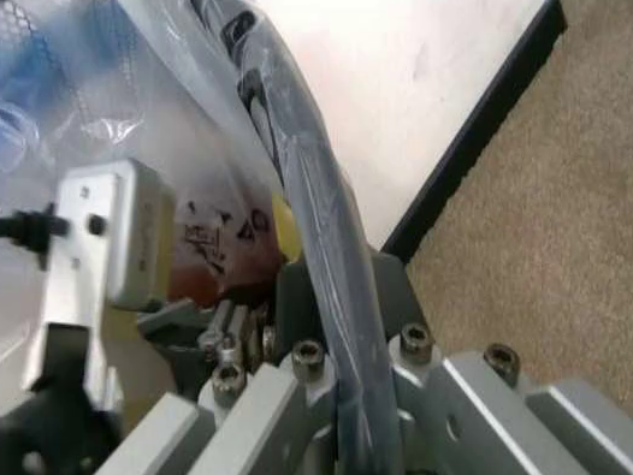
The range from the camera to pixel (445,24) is 481 mm.
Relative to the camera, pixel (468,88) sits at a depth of 528 mm.
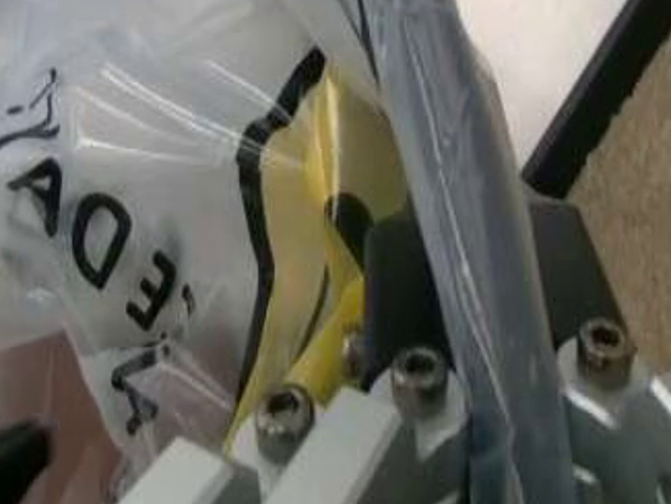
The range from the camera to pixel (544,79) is 503 mm.
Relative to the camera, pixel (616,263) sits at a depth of 495 mm.
